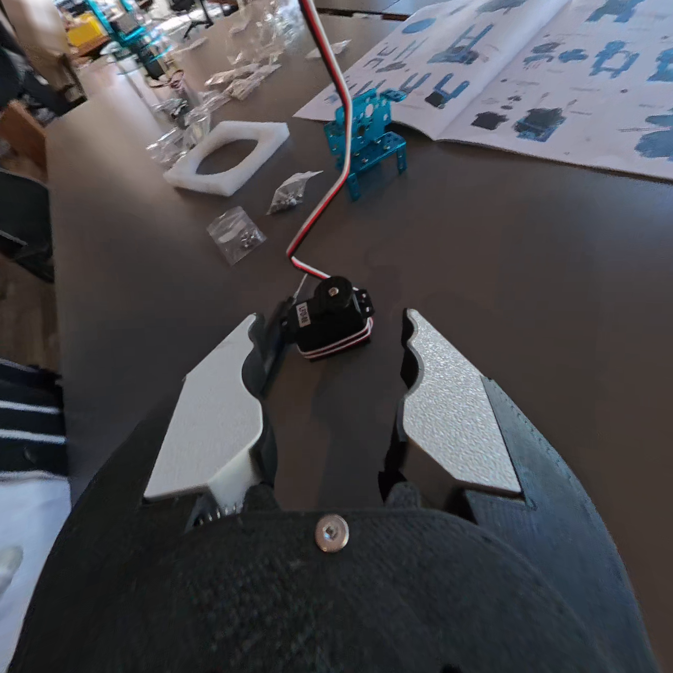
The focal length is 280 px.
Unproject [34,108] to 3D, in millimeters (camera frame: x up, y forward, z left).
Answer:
(3130, 3876, 4141)

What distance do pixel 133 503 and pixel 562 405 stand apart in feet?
0.566

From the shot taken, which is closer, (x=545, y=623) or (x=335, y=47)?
(x=545, y=623)

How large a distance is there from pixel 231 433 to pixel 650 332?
0.202 m

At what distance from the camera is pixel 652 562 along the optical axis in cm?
10.7

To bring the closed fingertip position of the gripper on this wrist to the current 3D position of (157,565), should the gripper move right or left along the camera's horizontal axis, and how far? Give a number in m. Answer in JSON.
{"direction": "left", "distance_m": 0.028}

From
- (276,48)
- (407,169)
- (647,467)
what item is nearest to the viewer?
(647,467)

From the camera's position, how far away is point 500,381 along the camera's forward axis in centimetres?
15.1

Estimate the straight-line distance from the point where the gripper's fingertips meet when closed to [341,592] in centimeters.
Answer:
12.2

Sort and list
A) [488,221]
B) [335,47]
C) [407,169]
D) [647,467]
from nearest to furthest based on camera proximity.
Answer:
[647,467], [488,221], [407,169], [335,47]

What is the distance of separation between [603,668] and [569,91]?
370 mm

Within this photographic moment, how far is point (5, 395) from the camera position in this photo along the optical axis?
197 mm

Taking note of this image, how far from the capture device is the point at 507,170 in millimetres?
223

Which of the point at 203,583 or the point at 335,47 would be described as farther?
the point at 335,47

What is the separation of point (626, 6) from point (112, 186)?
2.070 feet

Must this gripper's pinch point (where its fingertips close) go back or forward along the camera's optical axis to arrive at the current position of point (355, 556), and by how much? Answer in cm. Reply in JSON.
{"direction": "back", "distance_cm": 10.6}

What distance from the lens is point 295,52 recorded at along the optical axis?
47.2 cm

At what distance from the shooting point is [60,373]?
0.800 ft

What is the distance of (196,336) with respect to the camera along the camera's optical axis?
0.223 m

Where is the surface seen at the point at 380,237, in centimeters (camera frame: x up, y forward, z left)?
(7.9, 22.3, -3.5)

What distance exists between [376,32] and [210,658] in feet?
2.085

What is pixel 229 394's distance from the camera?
8.4cm

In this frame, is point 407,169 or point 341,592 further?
point 407,169

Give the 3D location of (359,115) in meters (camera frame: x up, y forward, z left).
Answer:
(0.172, 0.220, -0.018)

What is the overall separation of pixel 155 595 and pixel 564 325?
0.643ft

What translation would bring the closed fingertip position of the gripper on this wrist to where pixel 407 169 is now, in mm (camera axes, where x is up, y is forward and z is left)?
(137, 101, -65)

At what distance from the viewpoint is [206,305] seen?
0.780 feet
